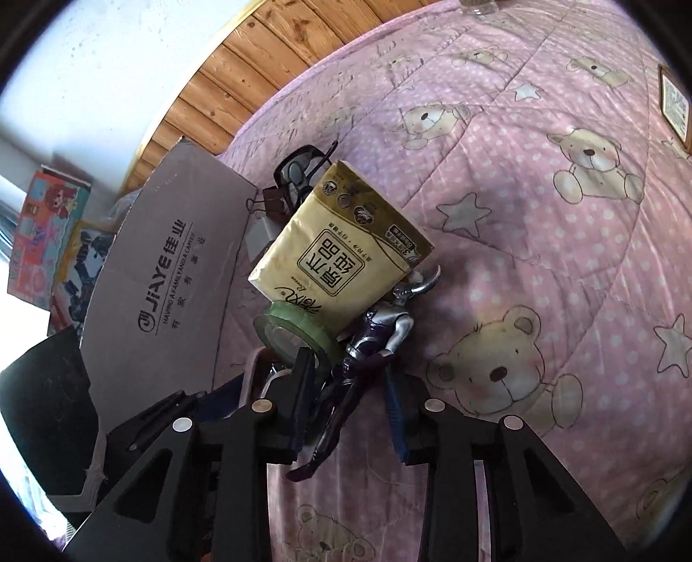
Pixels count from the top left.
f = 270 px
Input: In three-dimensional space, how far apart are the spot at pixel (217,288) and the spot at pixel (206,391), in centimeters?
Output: 10.0 centimetres
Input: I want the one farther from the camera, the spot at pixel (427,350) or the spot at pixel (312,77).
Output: the spot at pixel (312,77)
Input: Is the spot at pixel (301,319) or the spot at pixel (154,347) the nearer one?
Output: the spot at pixel (301,319)
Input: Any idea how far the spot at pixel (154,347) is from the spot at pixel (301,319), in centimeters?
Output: 15.7 centimetres
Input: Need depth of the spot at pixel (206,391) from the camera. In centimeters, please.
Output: 20.7 centimetres
